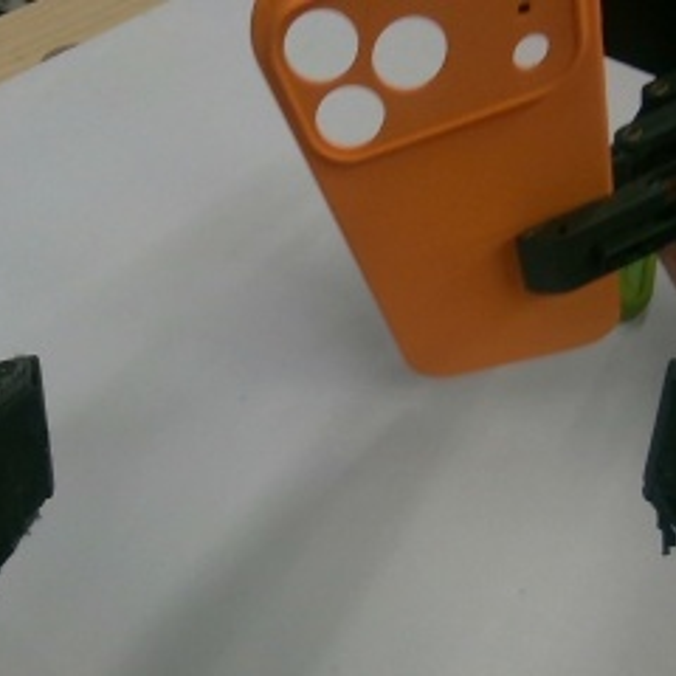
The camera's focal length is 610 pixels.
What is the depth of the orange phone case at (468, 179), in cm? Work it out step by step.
Actual span ≈ 7.9 cm
Opposite edges: (321, 189), (608, 170)
Span in the image = √((608 - 321)² + (189 - 170)²) = 288 px
Depth = focal length · actual span / span in the image = 610 · 7.9 / 288 = 16.7 cm
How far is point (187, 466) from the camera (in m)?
0.236
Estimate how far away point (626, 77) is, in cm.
44.9
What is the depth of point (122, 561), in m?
0.213
